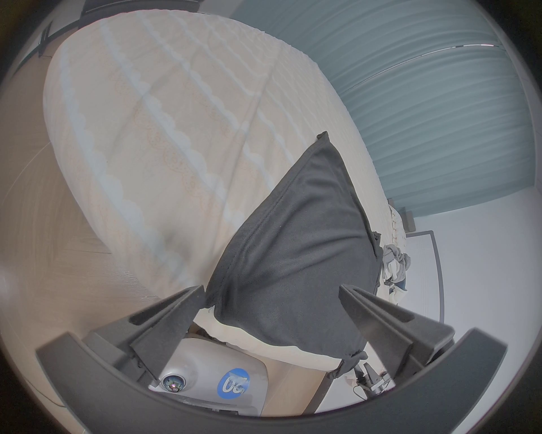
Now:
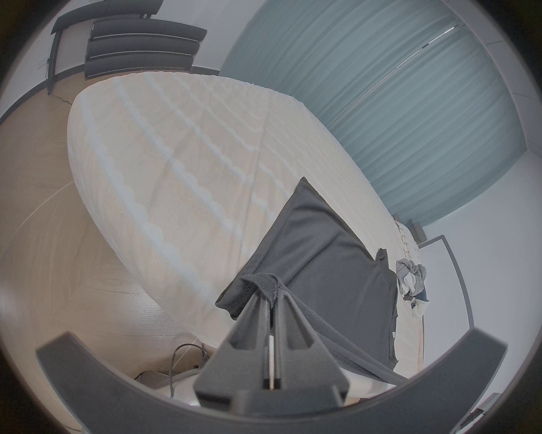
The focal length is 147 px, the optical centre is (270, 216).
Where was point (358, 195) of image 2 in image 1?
[360, 171]
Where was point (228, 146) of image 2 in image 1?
[222, 87]
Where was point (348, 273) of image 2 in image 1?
[340, 252]
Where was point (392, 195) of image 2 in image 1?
[388, 180]
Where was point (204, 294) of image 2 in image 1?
[170, 268]
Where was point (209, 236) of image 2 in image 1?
[182, 193]
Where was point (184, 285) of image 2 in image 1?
[148, 255]
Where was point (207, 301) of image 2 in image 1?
[174, 276]
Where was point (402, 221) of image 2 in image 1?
[395, 207]
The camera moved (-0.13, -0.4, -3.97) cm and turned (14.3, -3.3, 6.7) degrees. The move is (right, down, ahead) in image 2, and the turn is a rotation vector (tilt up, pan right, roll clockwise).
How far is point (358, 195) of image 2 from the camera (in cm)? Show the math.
Match in image 1: (360, 171)
Lens distortion: too large to triangulate
Depth by eye ~ 63.6 cm
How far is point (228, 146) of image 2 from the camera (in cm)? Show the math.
Match in image 1: (222, 87)
Lens distortion: too large to triangulate
Depth by eye ~ 24.8 cm
